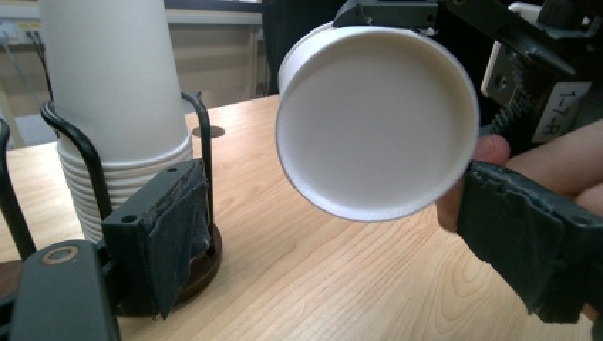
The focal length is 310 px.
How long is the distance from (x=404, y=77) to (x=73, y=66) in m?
0.153

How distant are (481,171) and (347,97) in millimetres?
43

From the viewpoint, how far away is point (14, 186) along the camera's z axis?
311 millimetres

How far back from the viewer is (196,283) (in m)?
0.223

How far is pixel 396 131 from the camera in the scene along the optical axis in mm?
93

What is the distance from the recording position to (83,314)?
0.156ft

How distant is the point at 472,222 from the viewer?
0.091 meters

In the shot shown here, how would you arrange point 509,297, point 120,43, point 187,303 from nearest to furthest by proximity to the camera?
point 120,43
point 187,303
point 509,297

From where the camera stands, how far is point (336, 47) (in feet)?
0.281

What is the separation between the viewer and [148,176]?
177 mm

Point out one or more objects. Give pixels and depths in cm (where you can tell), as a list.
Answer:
- white paper cup (377, 121): 9.2 cm
- black wire holder (205, 130)
- tabletop (306, 277): 25.0 cm

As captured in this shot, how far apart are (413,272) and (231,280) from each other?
0.154 m

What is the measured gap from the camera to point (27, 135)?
1.247 meters

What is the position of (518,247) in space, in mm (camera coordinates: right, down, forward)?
(52, 19, 74)

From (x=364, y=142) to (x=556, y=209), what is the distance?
48 millimetres

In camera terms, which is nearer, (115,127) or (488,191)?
(488,191)

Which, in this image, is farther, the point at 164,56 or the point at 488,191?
the point at 164,56

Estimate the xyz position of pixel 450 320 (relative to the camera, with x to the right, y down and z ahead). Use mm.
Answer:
(111, 112, 229)
